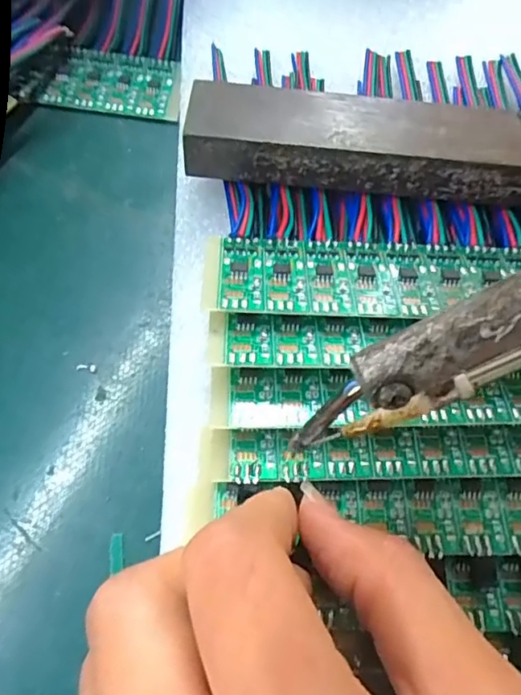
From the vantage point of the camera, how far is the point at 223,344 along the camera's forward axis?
141mm

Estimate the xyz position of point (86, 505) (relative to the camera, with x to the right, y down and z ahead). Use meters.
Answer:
(-0.049, 0.044, 0.152)

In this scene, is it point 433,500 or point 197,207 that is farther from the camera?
point 197,207

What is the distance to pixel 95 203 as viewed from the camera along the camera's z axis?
19.5cm

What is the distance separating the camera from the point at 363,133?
16.6 centimetres

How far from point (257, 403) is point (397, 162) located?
0.085m

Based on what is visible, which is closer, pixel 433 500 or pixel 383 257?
pixel 433 500

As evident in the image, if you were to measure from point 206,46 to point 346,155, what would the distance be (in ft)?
0.302

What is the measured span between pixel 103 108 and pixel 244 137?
0.270ft

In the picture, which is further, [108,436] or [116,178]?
[116,178]

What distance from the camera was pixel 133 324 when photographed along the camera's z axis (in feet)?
0.576

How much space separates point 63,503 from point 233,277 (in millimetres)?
79

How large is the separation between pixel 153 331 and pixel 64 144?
0.088 m

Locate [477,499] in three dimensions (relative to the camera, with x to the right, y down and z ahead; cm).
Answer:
(5.6, 3.9, 13.9)

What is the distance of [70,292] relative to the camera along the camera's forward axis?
180 millimetres

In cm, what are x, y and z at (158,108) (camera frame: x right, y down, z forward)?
(-4.0, -9.4, 21.3)

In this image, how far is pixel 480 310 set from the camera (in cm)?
10.3

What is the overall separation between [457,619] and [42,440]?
4.66 inches

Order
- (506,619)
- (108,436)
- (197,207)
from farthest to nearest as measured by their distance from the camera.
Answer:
1. (197,207)
2. (108,436)
3. (506,619)

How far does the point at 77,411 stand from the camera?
163 mm

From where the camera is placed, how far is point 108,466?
15.6 cm

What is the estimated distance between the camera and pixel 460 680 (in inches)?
3.57

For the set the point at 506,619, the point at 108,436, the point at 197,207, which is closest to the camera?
the point at 506,619
